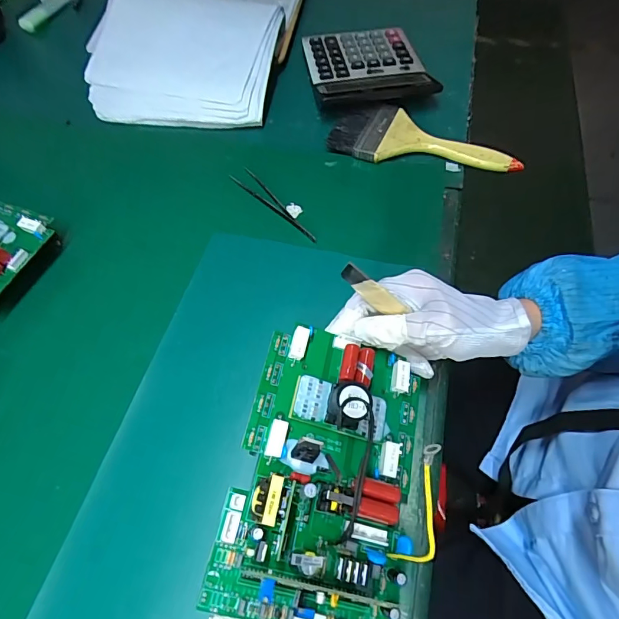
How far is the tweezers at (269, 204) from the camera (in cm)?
44.8
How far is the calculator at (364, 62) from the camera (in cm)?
54.1
